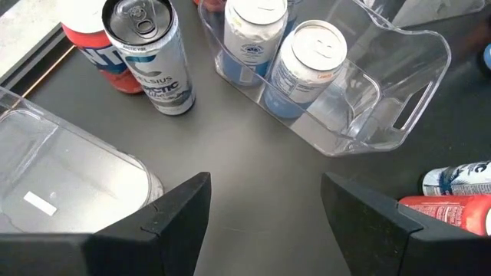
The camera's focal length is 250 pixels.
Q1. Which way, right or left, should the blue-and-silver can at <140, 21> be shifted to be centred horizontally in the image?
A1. right

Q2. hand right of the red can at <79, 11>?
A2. yes

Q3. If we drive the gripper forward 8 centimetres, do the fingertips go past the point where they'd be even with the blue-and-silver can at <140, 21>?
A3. no

